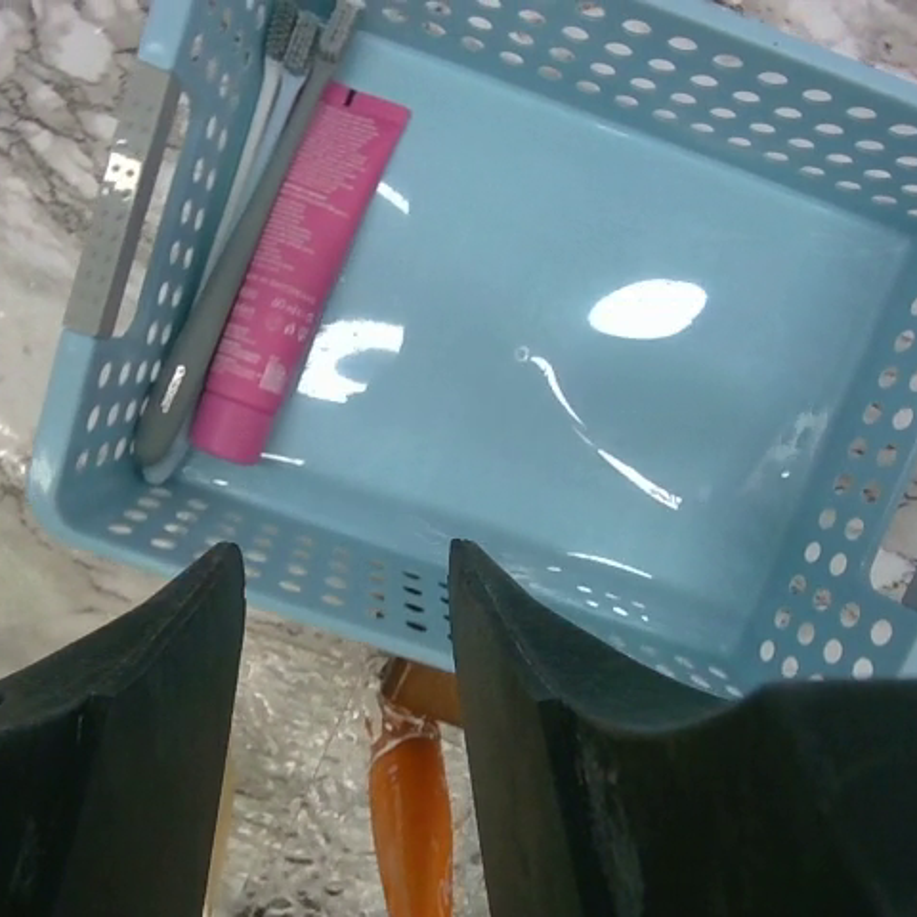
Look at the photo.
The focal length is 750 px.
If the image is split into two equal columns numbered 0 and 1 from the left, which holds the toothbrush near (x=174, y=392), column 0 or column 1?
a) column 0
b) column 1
a
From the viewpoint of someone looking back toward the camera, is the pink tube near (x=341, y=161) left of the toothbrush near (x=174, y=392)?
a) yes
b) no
a
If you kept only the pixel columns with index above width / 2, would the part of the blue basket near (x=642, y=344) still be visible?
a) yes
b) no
a
